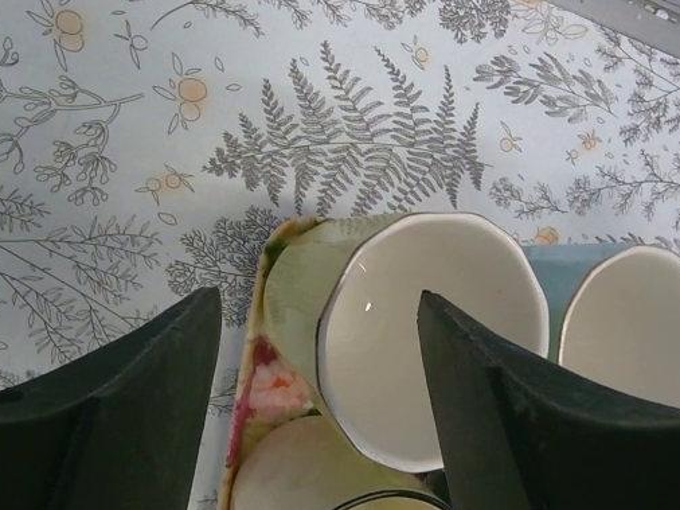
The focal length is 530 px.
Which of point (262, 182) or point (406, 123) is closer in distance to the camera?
point (262, 182)

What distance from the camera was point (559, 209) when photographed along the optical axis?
1.078 ft

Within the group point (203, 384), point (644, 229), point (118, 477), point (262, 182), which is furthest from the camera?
point (644, 229)

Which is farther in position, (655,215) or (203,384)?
(655,215)

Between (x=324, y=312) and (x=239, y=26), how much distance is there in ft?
0.538

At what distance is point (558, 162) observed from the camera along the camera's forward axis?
325mm

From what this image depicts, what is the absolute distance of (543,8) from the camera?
31.2cm

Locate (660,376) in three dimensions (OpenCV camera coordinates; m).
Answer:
(0.127, 0.048, 0.212)

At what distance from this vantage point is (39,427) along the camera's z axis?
0.053 m

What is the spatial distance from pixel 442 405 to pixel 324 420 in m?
0.147

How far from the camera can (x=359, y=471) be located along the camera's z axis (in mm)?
205

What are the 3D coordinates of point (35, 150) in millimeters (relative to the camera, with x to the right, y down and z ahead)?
(-131, -45, 220)

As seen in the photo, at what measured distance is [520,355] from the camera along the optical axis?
0.321ft

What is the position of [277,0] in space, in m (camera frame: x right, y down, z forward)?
(-0.031, -0.124, 0.253)

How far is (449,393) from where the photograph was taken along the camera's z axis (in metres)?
0.113

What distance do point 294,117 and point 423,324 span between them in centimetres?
15.6

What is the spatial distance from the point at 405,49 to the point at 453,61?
31 mm

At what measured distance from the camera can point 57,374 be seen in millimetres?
85

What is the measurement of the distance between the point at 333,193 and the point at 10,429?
231 millimetres

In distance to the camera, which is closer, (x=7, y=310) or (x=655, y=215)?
(x=7, y=310)

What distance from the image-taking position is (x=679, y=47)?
35.9 centimetres

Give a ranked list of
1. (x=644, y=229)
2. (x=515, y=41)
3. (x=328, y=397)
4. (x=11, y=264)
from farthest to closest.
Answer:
(x=644, y=229) > (x=515, y=41) > (x=11, y=264) > (x=328, y=397)

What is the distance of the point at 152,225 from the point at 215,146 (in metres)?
0.048
